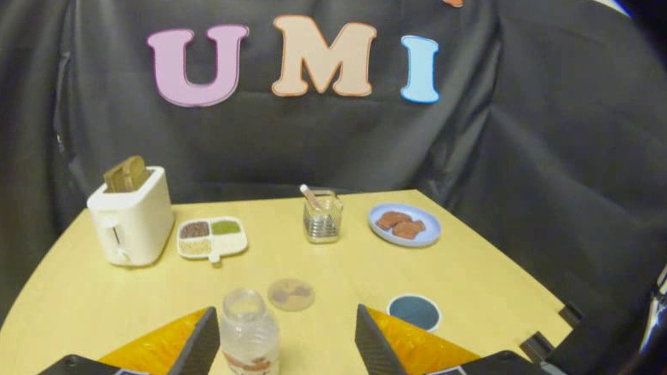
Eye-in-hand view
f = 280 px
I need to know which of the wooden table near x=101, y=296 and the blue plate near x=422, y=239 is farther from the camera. blue plate
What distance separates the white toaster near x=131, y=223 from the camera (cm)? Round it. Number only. 39
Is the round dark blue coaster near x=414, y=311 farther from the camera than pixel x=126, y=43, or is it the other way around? pixel x=126, y=43
